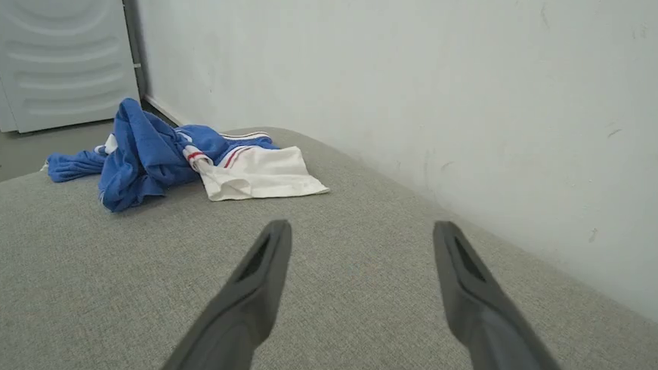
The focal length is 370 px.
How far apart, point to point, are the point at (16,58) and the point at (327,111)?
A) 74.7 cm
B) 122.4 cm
B) 122.4 cm
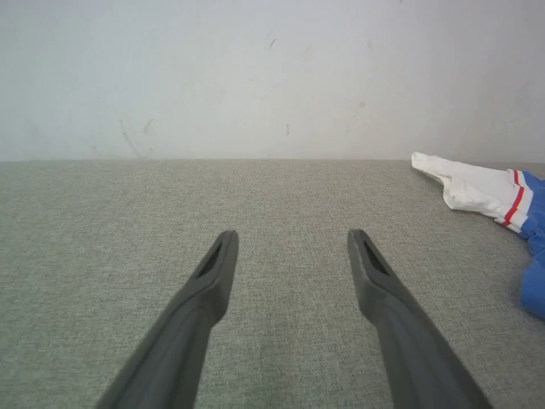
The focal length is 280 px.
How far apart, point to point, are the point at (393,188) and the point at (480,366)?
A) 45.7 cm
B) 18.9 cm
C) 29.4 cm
B) 18.9 cm
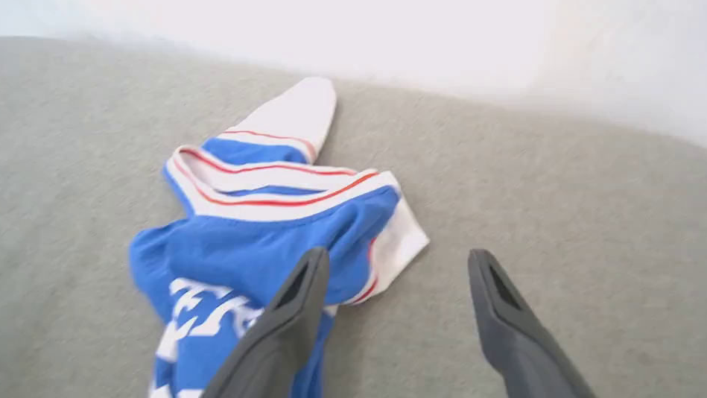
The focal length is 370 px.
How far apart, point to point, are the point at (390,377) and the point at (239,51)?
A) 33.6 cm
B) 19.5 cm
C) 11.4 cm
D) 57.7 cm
D) 57.7 cm
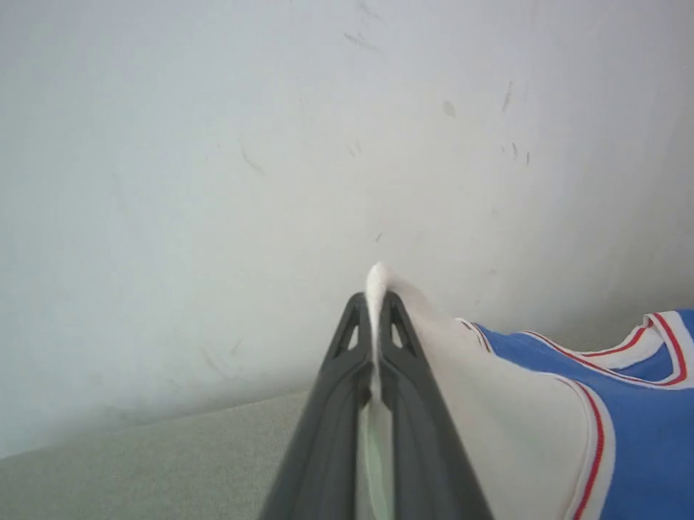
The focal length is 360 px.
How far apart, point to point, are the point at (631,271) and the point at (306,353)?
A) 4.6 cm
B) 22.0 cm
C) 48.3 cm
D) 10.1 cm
C) 48.3 cm
